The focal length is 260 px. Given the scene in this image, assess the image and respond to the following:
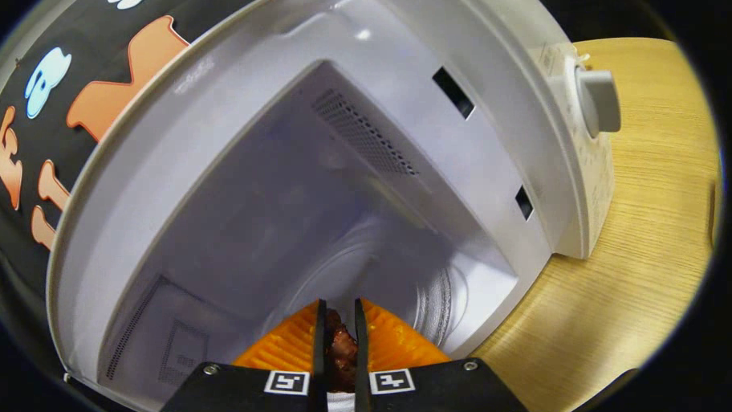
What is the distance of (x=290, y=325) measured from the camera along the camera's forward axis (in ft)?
0.353

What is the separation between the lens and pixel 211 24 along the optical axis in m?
0.355

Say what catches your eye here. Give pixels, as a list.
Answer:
- table [650, 216]
- microwave [330, 161]

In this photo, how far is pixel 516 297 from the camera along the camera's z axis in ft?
0.565

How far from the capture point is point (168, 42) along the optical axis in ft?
1.066

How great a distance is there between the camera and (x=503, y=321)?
0.179m

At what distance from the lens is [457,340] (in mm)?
163

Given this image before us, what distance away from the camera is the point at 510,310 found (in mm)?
177

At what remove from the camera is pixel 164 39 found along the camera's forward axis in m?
0.318
